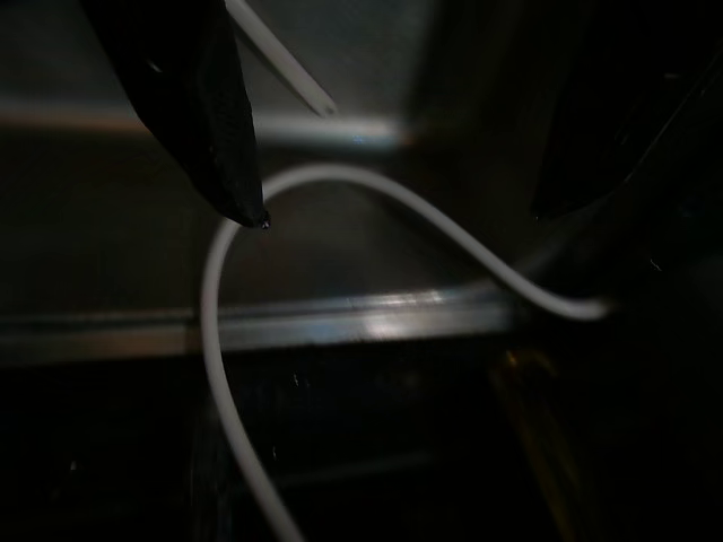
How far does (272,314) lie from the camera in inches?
11.81

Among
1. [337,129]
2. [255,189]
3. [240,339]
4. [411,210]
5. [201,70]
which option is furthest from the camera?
[337,129]

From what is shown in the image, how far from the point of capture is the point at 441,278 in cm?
34.1

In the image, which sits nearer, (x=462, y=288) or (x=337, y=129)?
(x=462, y=288)

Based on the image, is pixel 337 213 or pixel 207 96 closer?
pixel 207 96

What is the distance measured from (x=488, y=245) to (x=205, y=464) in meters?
0.254

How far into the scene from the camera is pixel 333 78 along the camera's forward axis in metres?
0.378

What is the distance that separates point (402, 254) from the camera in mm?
346

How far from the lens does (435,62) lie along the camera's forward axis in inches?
15.24

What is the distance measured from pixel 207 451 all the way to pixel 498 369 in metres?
0.249

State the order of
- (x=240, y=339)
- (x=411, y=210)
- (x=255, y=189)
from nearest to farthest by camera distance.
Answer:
(x=255, y=189) < (x=240, y=339) < (x=411, y=210)

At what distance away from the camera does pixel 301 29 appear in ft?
1.125

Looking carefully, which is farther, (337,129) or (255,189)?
(337,129)

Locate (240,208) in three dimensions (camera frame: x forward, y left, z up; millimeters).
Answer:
(91, 24, 14)

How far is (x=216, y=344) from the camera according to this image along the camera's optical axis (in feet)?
0.894

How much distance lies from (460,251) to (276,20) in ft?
0.735

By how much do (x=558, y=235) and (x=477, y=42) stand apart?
0.177m

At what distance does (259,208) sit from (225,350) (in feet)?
0.713

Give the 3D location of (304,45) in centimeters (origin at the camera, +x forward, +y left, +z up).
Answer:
(35.2, 4.2, 18.2)

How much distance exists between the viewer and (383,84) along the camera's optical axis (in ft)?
1.287

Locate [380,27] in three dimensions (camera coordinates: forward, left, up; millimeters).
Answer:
(357, -18, 199)

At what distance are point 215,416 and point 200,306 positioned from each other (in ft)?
0.226

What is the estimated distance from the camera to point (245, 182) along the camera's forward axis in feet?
0.302
